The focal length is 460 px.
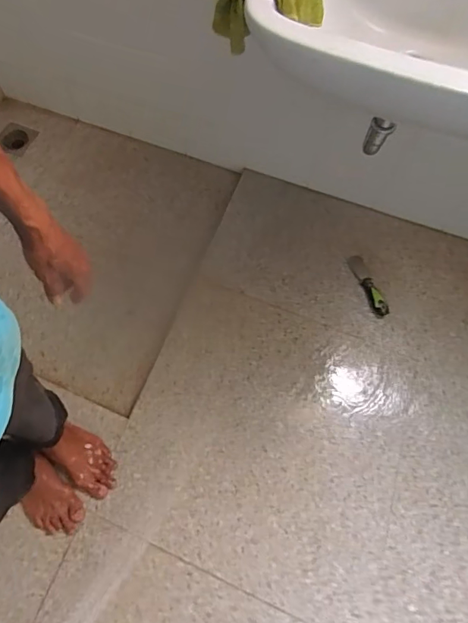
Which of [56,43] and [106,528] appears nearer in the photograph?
[106,528]

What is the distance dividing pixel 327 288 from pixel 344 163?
1.249 feet

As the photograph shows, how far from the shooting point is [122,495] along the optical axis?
1.065 m

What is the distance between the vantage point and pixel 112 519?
3.439ft

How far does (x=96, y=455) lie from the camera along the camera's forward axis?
42.05 inches

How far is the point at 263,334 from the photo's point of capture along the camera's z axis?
120.8 cm

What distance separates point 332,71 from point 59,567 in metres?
1.054

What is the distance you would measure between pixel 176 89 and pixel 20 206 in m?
1.012

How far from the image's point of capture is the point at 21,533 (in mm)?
1018

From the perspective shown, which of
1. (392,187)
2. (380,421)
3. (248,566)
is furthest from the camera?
(392,187)

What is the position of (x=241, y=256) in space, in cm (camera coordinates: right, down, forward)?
(1.8, -16.3, 128.8)

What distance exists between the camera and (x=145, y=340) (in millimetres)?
1200

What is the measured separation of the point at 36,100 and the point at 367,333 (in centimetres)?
130.4

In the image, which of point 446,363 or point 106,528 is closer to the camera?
point 106,528

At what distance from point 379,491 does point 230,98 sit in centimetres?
108.1

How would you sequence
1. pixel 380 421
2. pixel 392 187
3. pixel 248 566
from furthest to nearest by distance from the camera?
pixel 392 187 → pixel 380 421 → pixel 248 566

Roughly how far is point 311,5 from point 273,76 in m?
0.656

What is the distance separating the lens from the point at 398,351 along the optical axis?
1216mm

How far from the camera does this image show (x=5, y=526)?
1016 millimetres

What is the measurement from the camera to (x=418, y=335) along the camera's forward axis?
123.4cm

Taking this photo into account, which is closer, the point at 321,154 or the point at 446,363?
the point at 446,363

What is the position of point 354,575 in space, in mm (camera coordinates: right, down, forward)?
(237, 517, 1052)

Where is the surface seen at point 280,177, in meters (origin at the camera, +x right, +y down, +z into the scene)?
(0.148, -0.437, 1.436)
